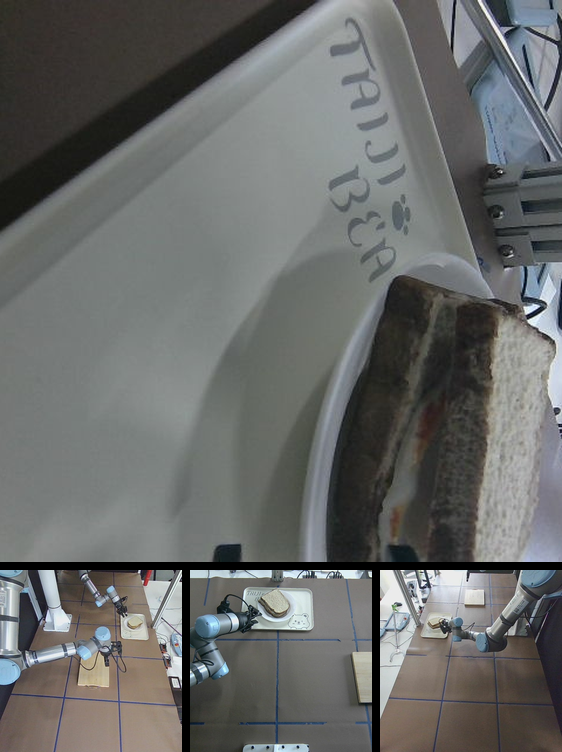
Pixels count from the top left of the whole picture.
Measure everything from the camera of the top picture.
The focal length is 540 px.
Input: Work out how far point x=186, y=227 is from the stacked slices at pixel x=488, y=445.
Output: 12.6 centimetres.
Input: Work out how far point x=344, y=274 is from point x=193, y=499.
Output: 11.3 centimetres.
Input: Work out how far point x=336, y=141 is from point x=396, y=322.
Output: 8.2 centimetres.
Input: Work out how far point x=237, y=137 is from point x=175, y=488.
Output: 11.6 centimetres.
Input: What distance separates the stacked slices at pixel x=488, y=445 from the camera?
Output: 18.7 centimetres.
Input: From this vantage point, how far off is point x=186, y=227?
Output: 17.1 centimetres.
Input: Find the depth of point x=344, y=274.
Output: 23.9 centimetres.
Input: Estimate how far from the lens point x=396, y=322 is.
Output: 21.2 centimetres.
